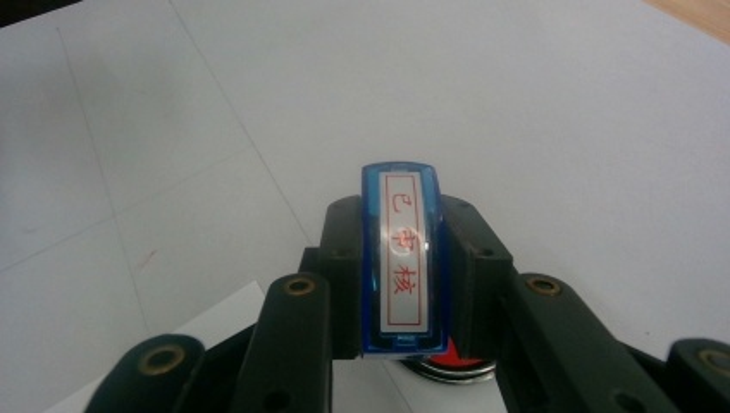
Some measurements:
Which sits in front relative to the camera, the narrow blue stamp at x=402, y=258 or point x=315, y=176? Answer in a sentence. Checking the narrow blue stamp at x=402, y=258 against point x=315, y=176, the one with less depth is the narrow blue stamp at x=402, y=258.
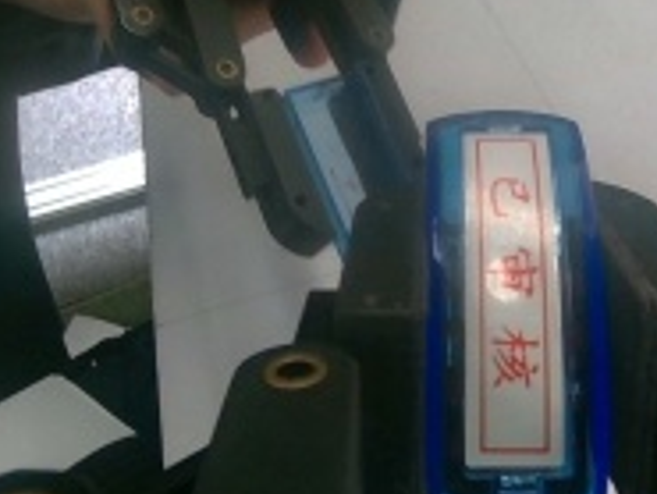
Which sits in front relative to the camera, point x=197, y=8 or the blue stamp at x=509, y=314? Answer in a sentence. Checking point x=197, y=8 against the blue stamp at x=509, y=314, the one with less depth is the blue stamp at x=509, y=314.
